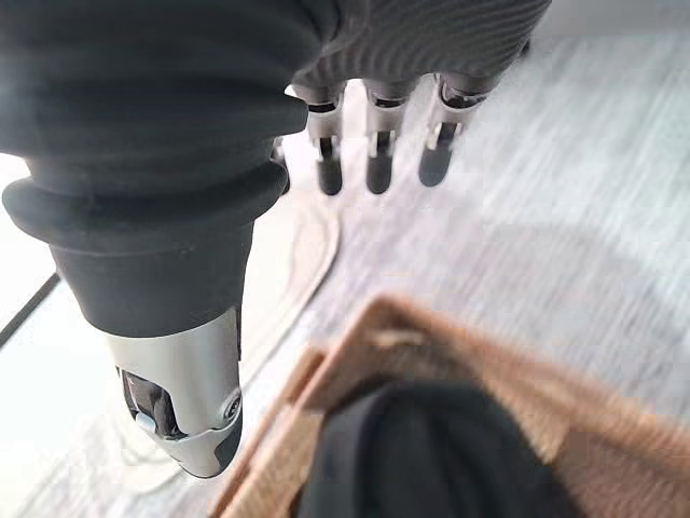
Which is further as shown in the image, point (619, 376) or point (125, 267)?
point (619, 376)

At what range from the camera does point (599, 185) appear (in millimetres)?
450

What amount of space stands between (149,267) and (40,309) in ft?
4.537

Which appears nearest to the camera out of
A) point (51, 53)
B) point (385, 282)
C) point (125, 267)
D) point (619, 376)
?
point (51, 53)

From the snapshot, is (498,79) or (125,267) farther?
(498,79)

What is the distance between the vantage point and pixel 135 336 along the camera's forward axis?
89 millimetres

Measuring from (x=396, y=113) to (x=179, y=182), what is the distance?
11.4 centimetres

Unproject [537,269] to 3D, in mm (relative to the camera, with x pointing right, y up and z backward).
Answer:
(269, 8, -441)

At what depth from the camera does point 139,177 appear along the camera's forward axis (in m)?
0.061

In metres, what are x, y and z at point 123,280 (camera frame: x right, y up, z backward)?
(-0.047, -0.001, -0.078)

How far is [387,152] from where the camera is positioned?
0.176m

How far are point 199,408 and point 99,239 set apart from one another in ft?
0.278

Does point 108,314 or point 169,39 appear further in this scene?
point 108,314

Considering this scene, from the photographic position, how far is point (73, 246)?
0.071 meters

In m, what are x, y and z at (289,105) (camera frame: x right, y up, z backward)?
(-0.008, 0.035, -0.070)

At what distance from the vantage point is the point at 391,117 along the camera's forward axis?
0.150 m

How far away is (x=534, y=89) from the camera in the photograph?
563mm

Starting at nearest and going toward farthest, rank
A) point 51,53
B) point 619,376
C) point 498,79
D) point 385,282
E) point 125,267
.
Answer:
point 51,53
point 125,267
point 498,79
point 619,376
point 385,282

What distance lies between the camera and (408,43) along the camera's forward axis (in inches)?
3.61

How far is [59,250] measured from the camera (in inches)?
2.91

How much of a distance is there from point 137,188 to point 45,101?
1.7cm

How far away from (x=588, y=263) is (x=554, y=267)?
34mm

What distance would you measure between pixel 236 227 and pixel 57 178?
0.108 ft
